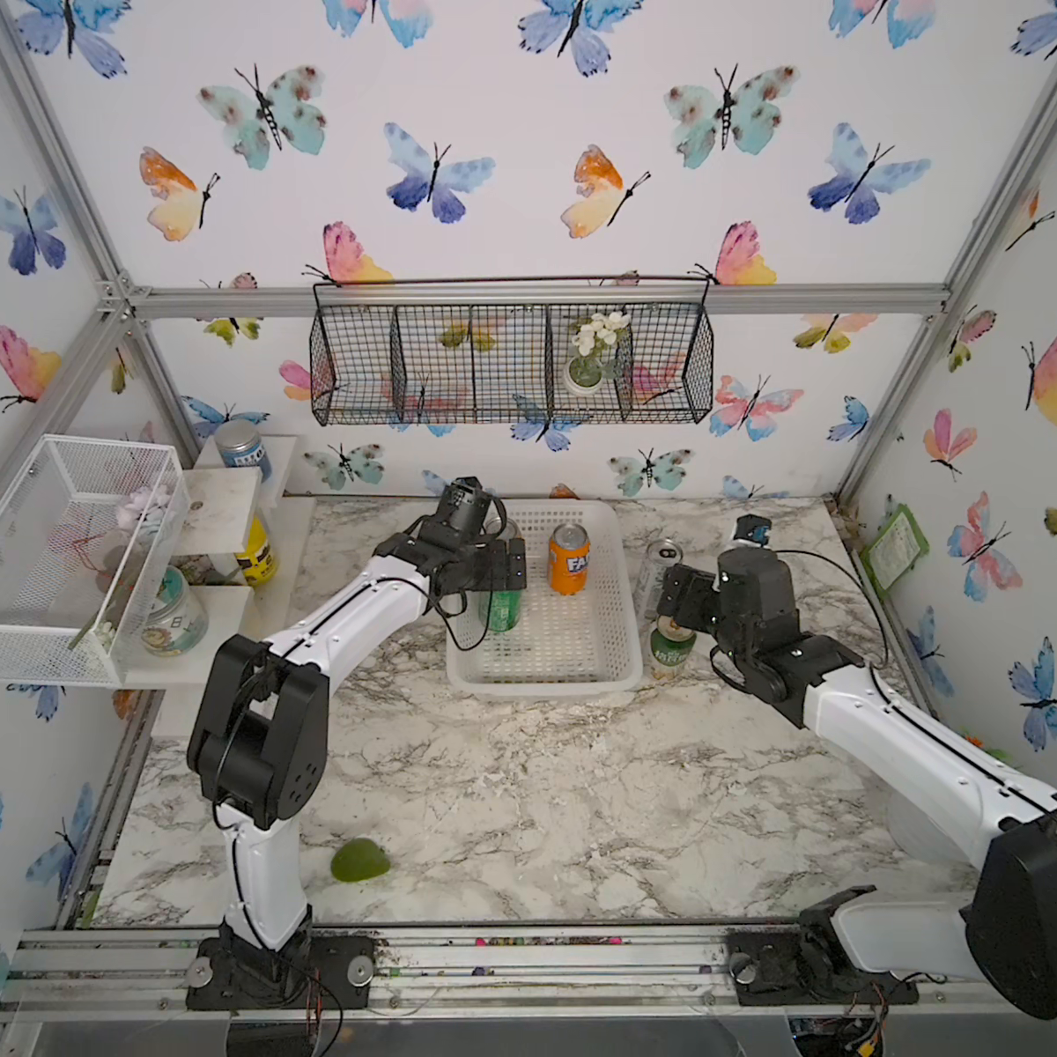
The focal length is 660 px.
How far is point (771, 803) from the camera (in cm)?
87.7
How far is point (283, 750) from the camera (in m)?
0.497
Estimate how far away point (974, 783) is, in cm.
46.7
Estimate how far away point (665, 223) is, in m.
0.902
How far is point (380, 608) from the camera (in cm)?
60.5
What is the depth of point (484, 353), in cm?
99.9
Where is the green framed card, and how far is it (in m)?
(901, 542), 1.103 m
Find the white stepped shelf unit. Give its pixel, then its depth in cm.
(272, 498), 102.1 cm
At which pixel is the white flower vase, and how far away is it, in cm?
(598, 341), 90.8 cm
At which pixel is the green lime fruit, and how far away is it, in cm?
(365, 855), 82.1 cm
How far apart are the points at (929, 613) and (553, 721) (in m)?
0.624
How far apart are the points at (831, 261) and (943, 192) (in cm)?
14.5
